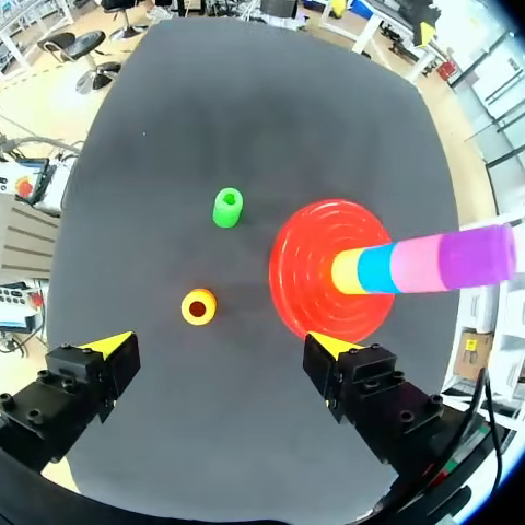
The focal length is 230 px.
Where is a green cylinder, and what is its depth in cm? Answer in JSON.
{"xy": [229, 199], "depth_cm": 20.2}
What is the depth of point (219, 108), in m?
0.267
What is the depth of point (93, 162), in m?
0.249
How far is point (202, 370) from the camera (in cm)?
22.9
